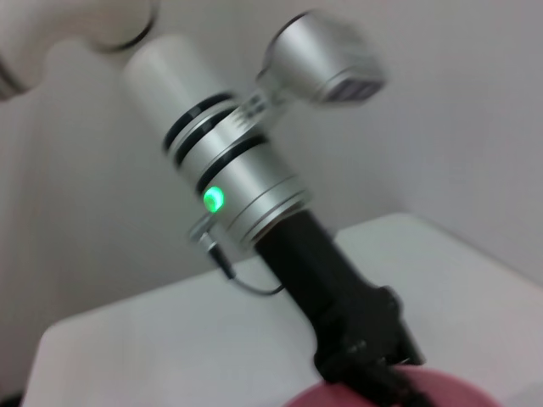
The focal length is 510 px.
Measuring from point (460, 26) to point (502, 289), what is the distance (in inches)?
11.92

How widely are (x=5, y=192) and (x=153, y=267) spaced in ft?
1.060

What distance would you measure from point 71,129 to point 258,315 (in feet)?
1.887

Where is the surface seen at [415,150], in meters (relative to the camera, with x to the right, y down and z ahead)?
(0.200, -0.079, 0.748)

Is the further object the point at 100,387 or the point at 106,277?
the point at 106,277

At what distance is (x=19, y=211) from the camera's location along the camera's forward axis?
103.0cm

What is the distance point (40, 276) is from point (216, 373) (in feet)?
2.313

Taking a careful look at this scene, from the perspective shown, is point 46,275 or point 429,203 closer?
point 429,203

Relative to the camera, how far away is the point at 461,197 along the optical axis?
2.228 ft

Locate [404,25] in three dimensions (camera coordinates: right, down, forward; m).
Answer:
(0.169, -0.240, 0.690)

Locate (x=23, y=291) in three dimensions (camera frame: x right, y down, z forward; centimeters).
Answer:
(-53.9, 18.4, 110.1)

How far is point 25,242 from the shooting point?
1.059 m

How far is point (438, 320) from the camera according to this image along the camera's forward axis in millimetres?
555

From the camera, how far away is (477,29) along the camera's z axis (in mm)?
567

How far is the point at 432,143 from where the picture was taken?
704mm

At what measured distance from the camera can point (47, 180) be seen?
1.014 m

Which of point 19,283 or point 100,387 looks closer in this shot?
point 100,387

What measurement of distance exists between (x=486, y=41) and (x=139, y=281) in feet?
2.786

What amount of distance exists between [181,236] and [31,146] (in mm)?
332

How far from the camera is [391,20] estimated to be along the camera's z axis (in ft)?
2.345

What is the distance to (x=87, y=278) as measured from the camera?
1.117 metres
